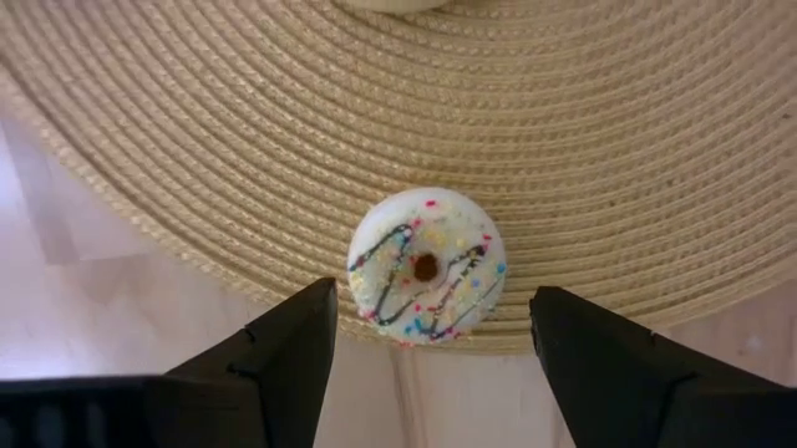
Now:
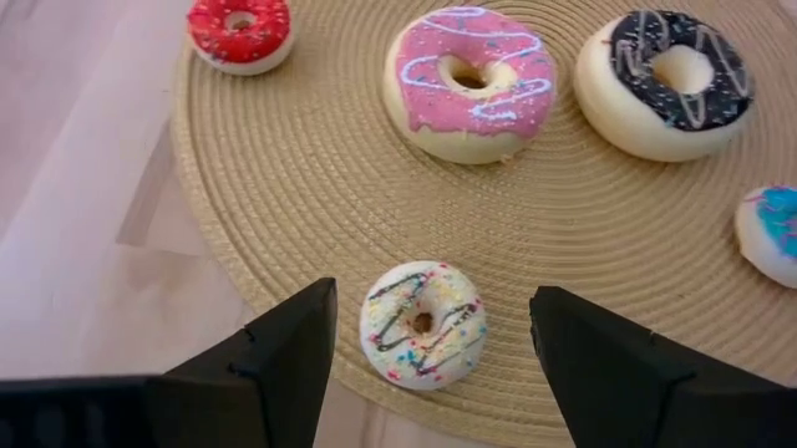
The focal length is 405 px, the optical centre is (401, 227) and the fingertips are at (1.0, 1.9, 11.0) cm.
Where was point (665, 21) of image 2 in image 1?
out of view
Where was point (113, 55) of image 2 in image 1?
out of view
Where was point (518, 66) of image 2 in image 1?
out of view
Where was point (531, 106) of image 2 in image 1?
out of view
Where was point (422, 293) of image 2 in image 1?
[413, 247]
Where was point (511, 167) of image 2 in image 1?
out of view
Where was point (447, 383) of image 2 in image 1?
[470, 330]
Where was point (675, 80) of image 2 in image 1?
out of view
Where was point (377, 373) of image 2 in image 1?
[388, 337]
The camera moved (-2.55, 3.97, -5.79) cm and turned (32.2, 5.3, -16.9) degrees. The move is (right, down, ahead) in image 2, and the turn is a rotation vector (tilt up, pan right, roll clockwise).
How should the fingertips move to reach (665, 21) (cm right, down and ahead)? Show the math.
In image 1: out of view, so can't triangulate
Depth by eye ≈ 19.8 cm
Right of the camera ≈ 13.1 cm
Down from the camera ≈ -10.3 cm
From the fingertips = (right, down, depth) − fingertips = (13.1, -10.3, 19.8) − (1.0, 1.9, 11.0) = (12.1, -12.2, 8.8) cm
Between the fingers? no
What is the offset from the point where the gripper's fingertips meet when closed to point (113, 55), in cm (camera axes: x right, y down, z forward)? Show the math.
In image 1: out of view, so can't triangulate
Depth by eye ≈ 20.2 cm
Right of the camera ≈ -14.6 cm
Down from the camera ≈ -8.8 cm
From the fingertips = (right, down, depth) − fingertips = (-14.6, -8.8, 20.2) − (1.0, 1.9, 11.0) = (-15.6, -10.7, 9.2) cm
Between the fingers? no
